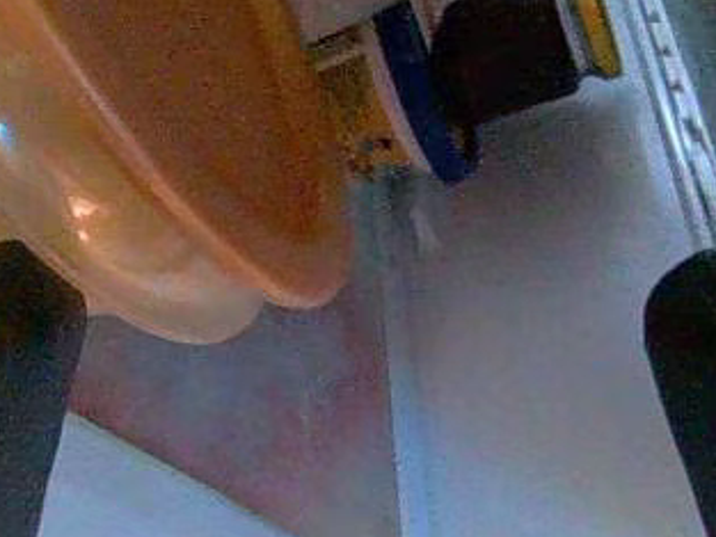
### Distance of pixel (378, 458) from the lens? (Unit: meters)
around 0.338 m

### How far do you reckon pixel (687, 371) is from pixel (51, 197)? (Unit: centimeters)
around 6.7 cm

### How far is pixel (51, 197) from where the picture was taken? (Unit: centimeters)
around 9.6 cm

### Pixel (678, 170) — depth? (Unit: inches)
around 16.0 in

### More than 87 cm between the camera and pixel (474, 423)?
no

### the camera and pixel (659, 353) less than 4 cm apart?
no

